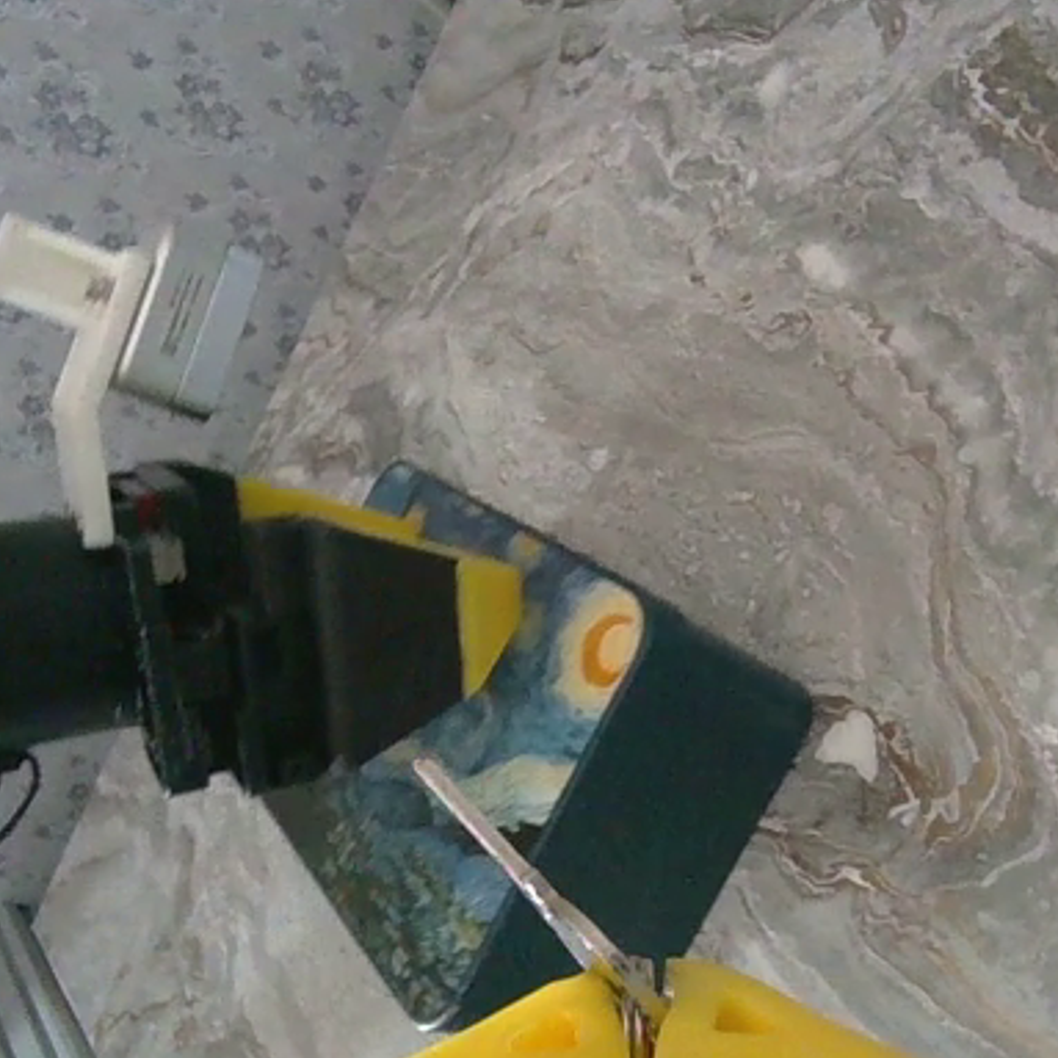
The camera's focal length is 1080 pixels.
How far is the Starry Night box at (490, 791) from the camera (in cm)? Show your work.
Physical size ~ 12.5 cm
Edges: (386, 980), (609, 576)
Size in the image = sqrt((609 - 386)**2 + (980 - 576)**2) = 461 px
Distance = focal length * physical size / size in the image = 1080 * 12.5 / 461 = 29.3 cm
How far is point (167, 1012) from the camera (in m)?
0.523
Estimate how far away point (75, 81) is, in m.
0.656
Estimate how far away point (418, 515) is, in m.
0.365
